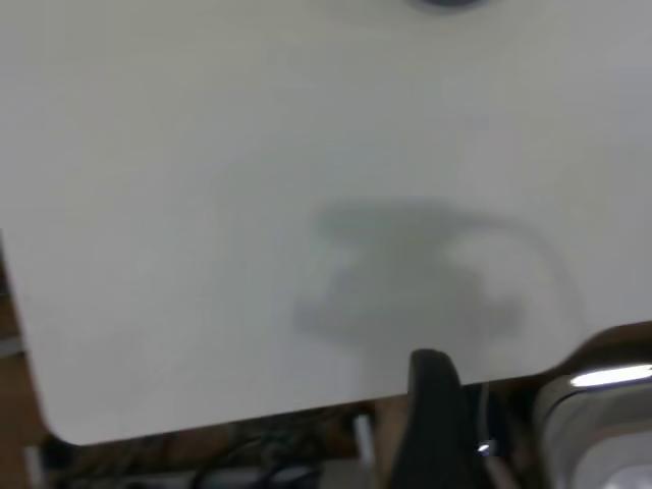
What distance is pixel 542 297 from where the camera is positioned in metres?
0.446

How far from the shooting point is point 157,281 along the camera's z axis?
1.598 ft

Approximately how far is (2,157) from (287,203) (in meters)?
0.233

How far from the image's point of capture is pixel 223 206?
476mm

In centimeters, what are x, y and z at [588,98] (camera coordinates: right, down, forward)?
(17.6, -10.6, 43.5)

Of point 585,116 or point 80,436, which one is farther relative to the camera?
point 80,436

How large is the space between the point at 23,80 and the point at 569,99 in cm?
41.1

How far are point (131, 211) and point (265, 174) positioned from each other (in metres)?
0.110

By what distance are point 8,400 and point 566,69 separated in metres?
0.721

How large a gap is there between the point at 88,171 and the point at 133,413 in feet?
0.634

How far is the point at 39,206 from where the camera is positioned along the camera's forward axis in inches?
19.59

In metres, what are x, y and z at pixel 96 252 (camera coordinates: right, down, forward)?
(-0.186, 0.000, 0.493)

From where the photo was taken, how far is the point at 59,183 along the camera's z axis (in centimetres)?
49.4

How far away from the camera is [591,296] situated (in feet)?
1.446

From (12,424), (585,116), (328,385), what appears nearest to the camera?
(585,116)

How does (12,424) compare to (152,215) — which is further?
(12,424)

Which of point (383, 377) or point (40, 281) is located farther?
point (40, 281)

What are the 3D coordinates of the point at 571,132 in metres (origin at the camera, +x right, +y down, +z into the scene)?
(0.166, -0.083, 0.438)

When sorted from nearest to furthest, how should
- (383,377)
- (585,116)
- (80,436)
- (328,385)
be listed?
1. (383,377)
2. (585,116)
3. (328,385)
4. (80,436)

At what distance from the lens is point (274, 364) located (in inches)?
18.79

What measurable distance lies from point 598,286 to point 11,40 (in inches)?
18.90

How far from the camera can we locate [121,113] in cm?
48.4

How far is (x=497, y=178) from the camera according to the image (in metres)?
0.446
